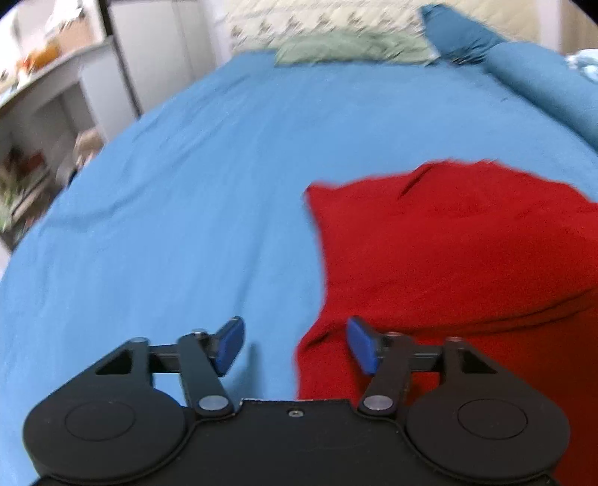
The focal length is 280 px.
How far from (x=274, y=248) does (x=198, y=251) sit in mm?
70

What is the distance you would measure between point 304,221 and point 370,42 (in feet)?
3.354

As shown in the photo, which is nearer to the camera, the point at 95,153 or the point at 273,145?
the point at 273,145

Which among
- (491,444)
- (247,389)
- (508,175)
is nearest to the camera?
(491,444)

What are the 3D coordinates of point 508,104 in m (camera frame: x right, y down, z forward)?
(0.579, -0.424, 0.494)

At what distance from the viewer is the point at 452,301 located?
0.482 feet

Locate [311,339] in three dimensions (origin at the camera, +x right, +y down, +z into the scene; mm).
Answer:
(10, 48, 163)

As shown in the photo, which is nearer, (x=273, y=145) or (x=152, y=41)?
(x=273, y=145)

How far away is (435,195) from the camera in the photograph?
0.234m

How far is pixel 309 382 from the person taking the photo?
14.8 centimetres

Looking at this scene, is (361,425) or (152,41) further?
(152,41)

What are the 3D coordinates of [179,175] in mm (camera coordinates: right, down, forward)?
(-158, -115, 342)

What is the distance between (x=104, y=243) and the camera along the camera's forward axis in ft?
0.872

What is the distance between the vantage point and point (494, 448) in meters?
0.036

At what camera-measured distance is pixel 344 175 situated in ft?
0.963

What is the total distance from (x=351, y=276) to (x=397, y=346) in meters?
0.090

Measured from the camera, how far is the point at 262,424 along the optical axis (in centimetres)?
5.4

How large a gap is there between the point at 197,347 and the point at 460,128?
49.0 cm

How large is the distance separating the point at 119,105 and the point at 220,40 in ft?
2.939

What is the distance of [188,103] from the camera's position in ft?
1.993

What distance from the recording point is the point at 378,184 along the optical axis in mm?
248

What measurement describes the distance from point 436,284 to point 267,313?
0.114 metres

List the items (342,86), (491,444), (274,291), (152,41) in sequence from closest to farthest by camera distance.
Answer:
(491,444) → (274,291) → (342,86) → (152,41)
